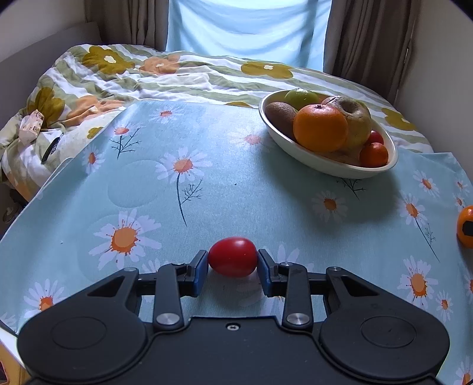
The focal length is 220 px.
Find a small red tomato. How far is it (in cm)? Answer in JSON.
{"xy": [233, 256], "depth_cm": 13.8}
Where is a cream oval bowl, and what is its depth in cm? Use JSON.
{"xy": [331, 161], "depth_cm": 19.4}
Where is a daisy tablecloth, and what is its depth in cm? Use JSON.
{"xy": [207, 189], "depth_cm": 21.1}
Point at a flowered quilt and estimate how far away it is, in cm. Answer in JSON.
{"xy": [165, 74], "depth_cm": 91.2}
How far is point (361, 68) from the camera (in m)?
1.047
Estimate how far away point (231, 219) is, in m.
0.191
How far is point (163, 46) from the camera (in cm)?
122.3
